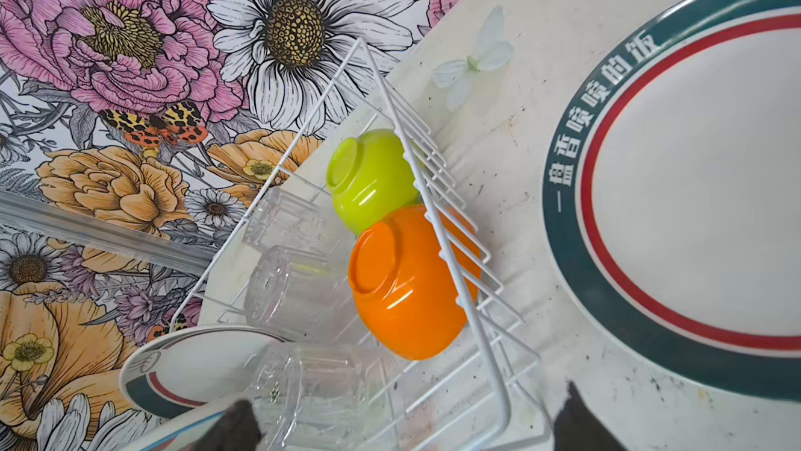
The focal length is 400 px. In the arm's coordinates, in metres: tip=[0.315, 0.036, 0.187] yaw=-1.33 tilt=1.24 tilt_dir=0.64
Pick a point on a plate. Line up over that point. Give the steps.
Plate: pixel (777, 184)
Spot straight below the gripper: (680, 450)
Offset right in the picture ≈ 0.081 m
Offset up in the picture ≈ 0.098 m
Picture right, in the arm's axes = (cos(yaw), sin(yaw)) = (cos(-1.33), sin(-1.33)) = (0.238, -0.971)
Picture up, in the arm's axes = (-sin(yaw), cos(yaw)) = (0.971, 0.238)
Move = offset right × picture right + offset up × picture up = 0.081 × (0.238, -0.971) + 0.098 × (0.971, 0.238) = (0.114, -0.055) m
Target = tip + move = (0.315, 0.036) + (0.114, -0.055) = (0.429, -0.019) m
Distance to move = √(0.114² + (-0.055)²) = 0.127 m
Lined up already (within 0.02 m)? 0.127 ≥ 0.02, so no
